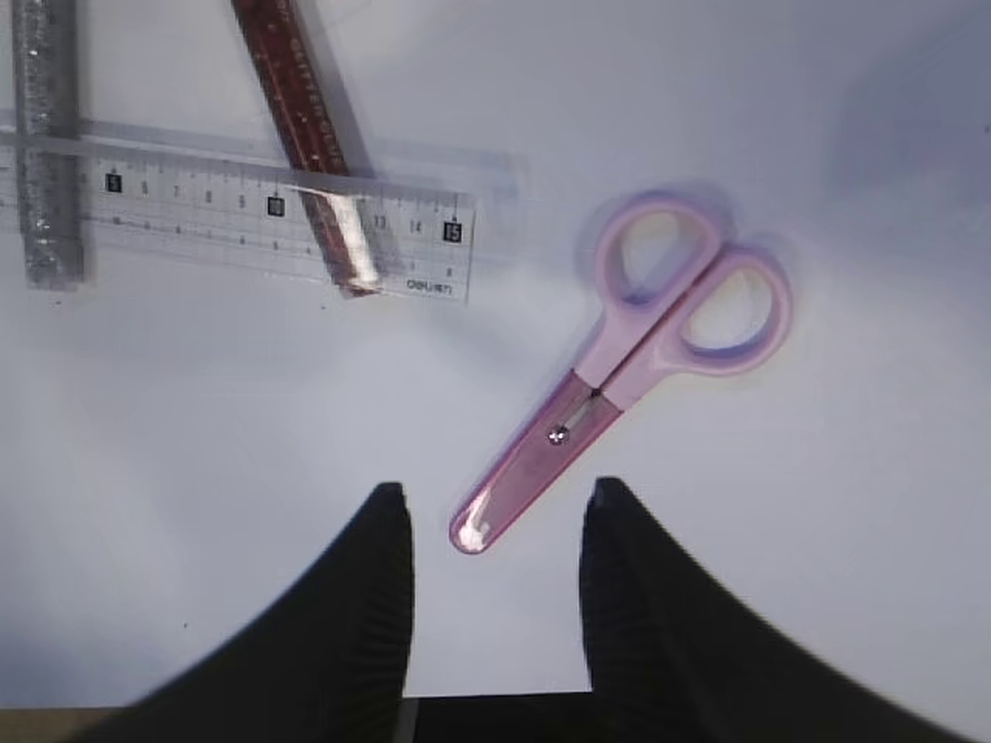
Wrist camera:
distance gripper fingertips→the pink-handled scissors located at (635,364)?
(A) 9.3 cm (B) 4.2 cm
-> (A)
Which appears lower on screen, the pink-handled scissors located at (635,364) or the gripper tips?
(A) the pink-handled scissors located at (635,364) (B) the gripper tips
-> (B)
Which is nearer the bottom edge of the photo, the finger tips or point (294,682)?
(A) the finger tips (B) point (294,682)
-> (B)
